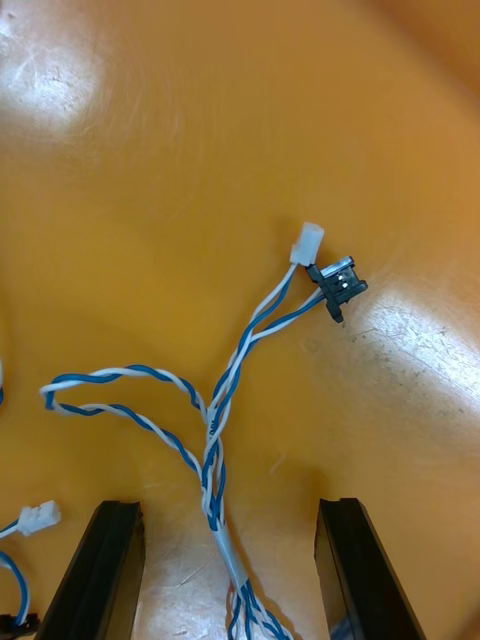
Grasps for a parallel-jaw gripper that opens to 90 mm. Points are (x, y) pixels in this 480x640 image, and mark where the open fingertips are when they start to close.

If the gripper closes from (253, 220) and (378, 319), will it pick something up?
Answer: Yes

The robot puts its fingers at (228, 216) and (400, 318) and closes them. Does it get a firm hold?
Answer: Yes

